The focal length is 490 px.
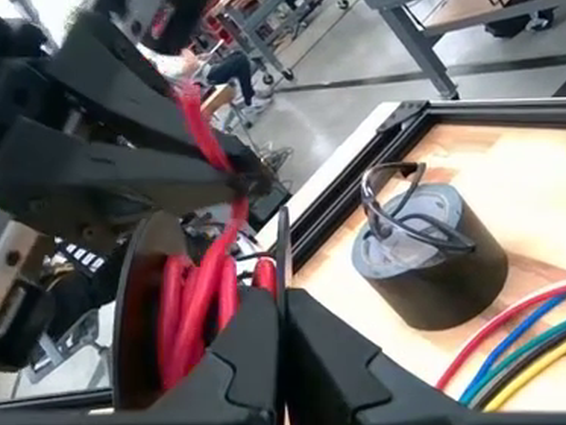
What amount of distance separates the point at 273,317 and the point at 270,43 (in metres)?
5.322

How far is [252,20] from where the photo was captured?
15.569ft

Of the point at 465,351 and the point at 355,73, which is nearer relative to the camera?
the point at 465,351

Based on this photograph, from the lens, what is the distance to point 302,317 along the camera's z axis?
0.088 m

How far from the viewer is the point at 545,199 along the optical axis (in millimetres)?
451

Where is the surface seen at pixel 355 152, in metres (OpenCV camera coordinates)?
(0.108, -0.091, 0.766)

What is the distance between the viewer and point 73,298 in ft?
7.258

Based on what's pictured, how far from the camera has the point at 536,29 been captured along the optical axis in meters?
2.322

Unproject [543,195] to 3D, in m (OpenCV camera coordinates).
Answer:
(0.228, -0.015, 0.455)

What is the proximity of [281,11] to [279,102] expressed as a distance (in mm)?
1182

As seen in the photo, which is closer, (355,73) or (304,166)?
(304,166)

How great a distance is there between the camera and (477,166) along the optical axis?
549 millimetres

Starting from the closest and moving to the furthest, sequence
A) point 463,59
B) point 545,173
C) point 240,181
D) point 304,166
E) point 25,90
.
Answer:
point 240,181 < point 25,90 < point 545,173 < point 463,59 < point 304,166

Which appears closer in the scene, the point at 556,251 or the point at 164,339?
the point at 164,339

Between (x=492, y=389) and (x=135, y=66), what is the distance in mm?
317

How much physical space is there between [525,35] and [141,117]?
258.3cm

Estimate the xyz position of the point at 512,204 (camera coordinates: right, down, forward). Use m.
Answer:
(0.209, -0.007, 0.473)

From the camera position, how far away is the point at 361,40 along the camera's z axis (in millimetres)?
4150

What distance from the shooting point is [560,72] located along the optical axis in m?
1.970

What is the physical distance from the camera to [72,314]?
222.2 centimetres

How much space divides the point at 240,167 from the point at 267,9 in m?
4.918

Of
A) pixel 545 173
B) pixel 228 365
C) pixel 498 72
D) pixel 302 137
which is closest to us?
pixel 228 365

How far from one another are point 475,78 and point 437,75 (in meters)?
0.396
